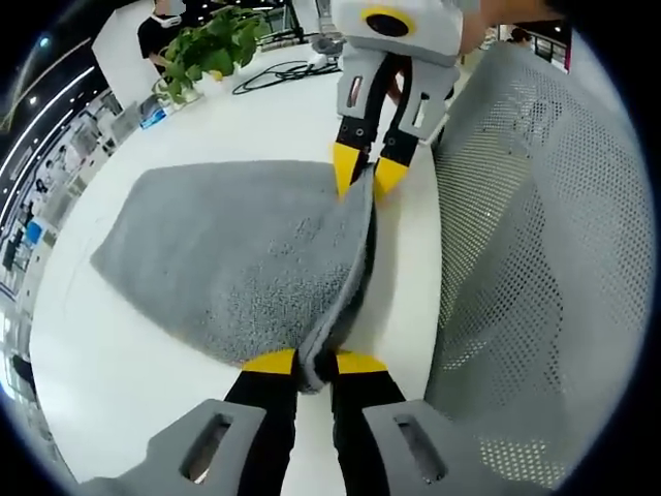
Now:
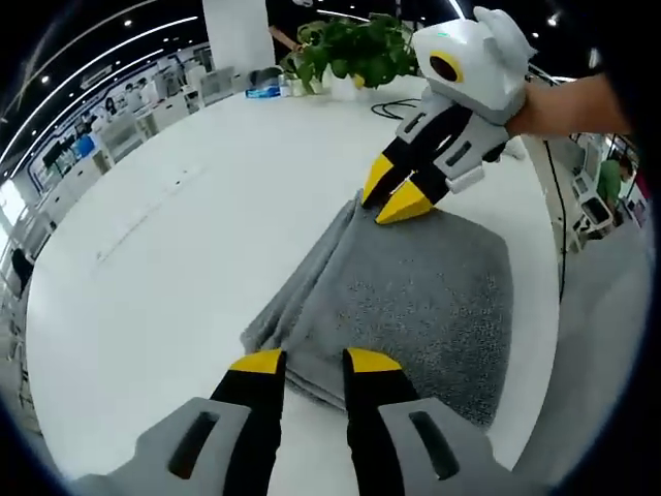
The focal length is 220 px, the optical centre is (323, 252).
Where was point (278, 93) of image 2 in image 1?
[164, 114]
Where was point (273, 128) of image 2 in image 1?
[153, 147]
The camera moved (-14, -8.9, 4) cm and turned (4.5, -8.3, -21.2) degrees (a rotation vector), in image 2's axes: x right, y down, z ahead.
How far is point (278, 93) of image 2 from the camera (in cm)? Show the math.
In image 1: (164, 114)
Lens distortion: too large to triangulate
Depth by eye ≈ 62.4 cm
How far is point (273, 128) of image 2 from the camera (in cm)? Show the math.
In image 1: (153, 147)
Lens distortion: too large to triangulate
Depth by eye ≈ 41.2 cm
